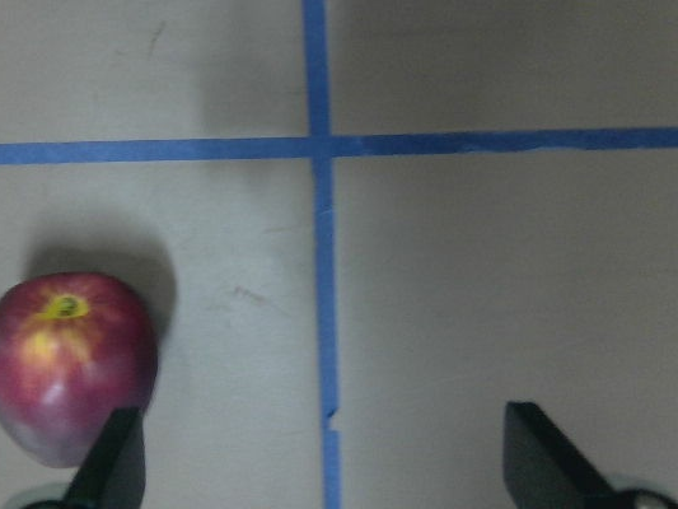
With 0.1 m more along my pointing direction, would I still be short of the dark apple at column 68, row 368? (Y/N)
N
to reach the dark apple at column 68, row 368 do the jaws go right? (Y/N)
N
